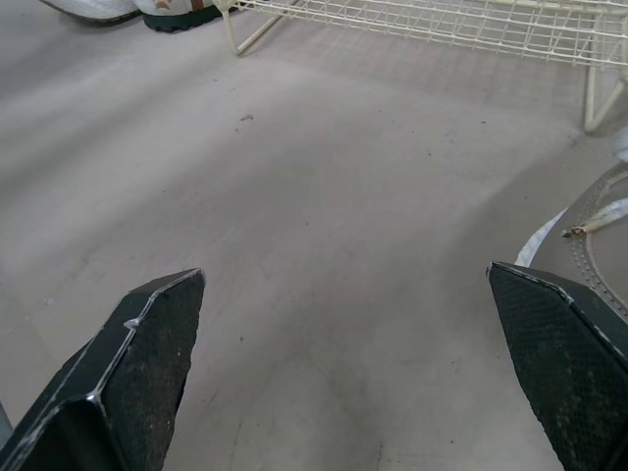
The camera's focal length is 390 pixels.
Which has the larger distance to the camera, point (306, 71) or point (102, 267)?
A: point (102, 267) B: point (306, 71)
B

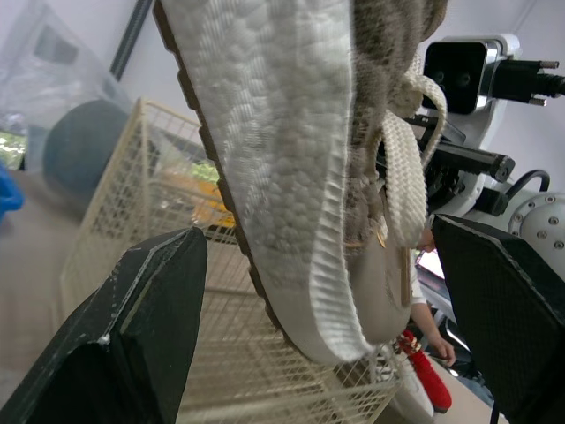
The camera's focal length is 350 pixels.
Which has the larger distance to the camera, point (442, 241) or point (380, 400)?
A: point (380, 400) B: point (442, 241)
A

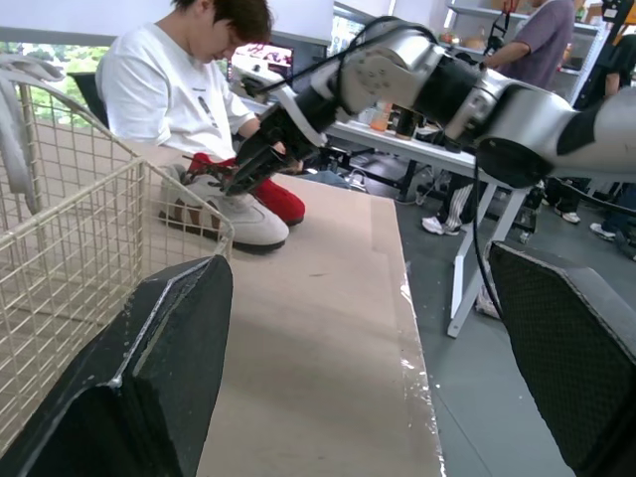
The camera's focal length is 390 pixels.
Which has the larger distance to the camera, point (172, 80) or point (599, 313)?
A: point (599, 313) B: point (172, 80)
B

